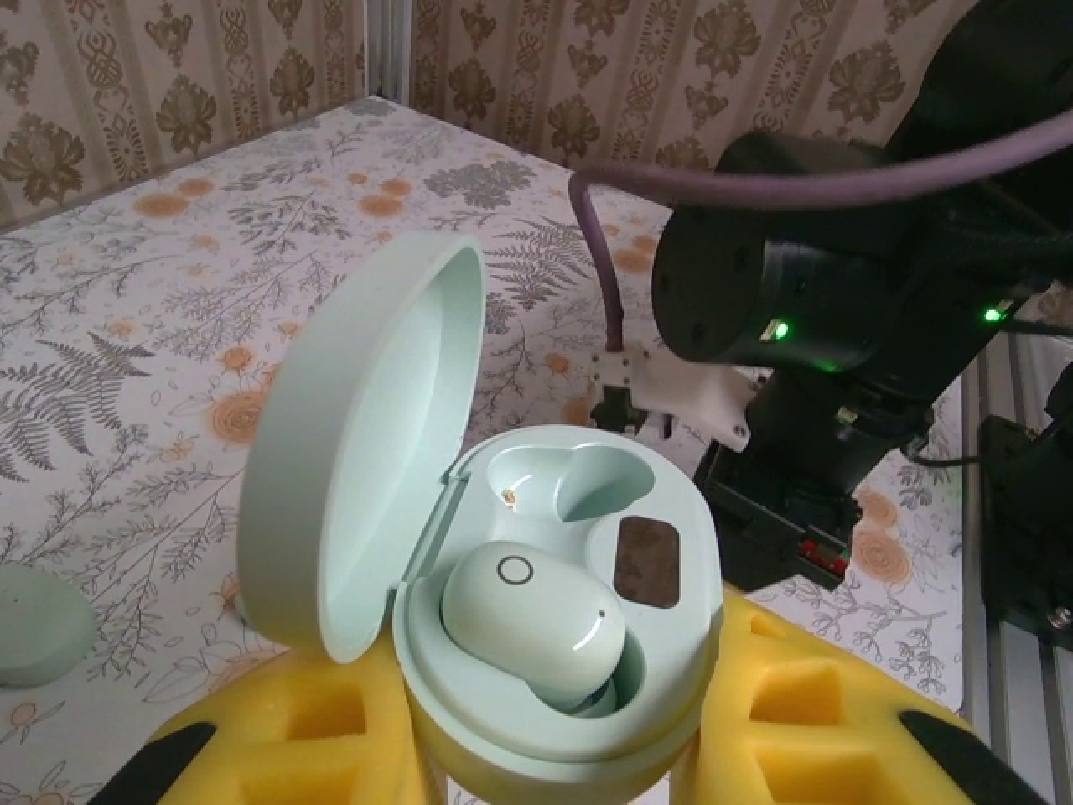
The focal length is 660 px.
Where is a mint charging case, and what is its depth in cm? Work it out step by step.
Pixel: (487, 703)
Edge pixels: (290, 350), (666, 770)
Span in the image = √((666 - 290)² + (770 - 350)²) = 564 px
Actual span ≈ 6.4 cm
Depth = focal length × actual span / span in the image = 660 × 6.4 / 564 = 7.5 cm
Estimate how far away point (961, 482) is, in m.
0.47
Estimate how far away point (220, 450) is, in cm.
37.7
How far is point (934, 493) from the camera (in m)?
0.46
